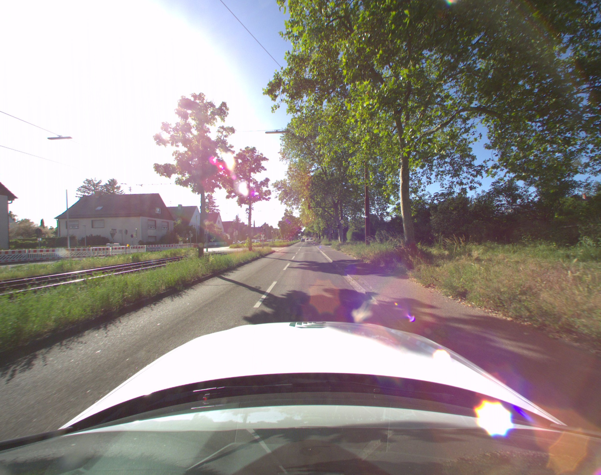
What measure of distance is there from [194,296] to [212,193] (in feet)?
26.7

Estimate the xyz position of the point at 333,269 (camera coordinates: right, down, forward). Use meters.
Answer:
(1.39, 1.58, 10.83)

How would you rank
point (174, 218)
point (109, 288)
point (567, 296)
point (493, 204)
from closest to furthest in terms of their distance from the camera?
1. point (567, 296)
2. point (109, 288)
3. point (493, 204)
4. point (174, 218)

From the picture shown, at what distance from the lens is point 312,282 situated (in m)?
7.74

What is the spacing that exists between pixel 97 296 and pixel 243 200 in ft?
52.9

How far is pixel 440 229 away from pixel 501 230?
3.74 m

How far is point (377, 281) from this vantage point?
280 inches

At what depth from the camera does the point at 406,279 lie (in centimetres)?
722

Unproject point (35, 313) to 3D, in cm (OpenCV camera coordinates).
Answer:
(-420, 119, 351)

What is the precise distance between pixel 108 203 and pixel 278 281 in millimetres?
52588

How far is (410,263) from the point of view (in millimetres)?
8162

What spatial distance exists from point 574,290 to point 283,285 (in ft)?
20.1

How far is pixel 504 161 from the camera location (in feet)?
20.8

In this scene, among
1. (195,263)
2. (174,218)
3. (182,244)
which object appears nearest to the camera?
(195,263)

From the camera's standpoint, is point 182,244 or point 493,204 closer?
point 493,204

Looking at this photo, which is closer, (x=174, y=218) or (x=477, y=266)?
(x=477, y=266)

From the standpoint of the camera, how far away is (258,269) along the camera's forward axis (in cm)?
1115

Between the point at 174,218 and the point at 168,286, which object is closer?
the point at 168,286

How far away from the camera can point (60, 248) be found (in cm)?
2250

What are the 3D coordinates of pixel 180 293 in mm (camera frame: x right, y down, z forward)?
(-3591, 1624, 6474)

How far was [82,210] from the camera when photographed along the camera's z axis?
42601mm

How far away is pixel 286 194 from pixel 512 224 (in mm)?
22364

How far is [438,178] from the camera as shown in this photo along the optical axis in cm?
1444
